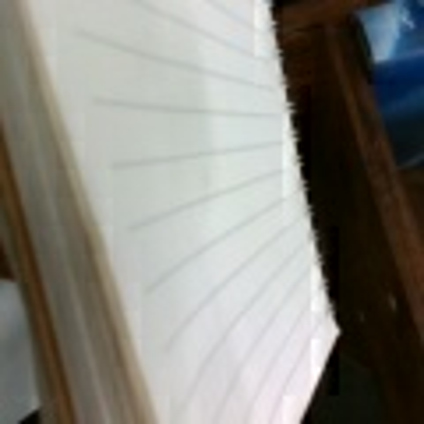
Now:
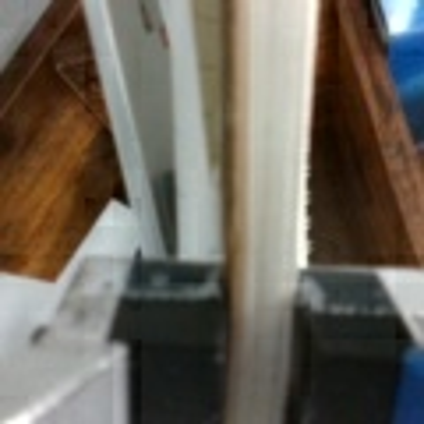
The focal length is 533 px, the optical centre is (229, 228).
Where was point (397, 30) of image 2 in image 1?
[382, 58]
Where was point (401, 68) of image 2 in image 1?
[385, 94]
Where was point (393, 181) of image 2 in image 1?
[377, 198]
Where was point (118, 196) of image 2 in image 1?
hidden
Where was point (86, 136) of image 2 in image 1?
hidden
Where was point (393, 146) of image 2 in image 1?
[377, 165]
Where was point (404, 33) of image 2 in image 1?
[389, 61]
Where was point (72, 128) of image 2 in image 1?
hidden
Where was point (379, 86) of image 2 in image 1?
[365, 110]
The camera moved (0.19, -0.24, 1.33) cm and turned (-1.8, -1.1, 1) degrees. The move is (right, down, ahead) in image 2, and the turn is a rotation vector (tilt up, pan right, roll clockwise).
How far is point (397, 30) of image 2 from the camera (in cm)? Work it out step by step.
Same point in image 1: (382, 58)
Lens distortion: small
With the camera's turn undone = (382, 58) rotated by (1.8, 1.1, -1) degrees = (392, 36)
Shift in y = 36 − 30 = 6 px, too small to triangulate
Depth ≈ 22.1 cm
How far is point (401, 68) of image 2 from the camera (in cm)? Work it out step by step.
Same point in image 1: (385, 94)
Lens distortion: small
With the camera's turn undone = (385, 94) rotated by (1.8, 1.1, -1) degrees = (395, 72)
Shift in x = 395 − 401 = -6 px, too small to triangulate
Depth ≈ 23.7 cm
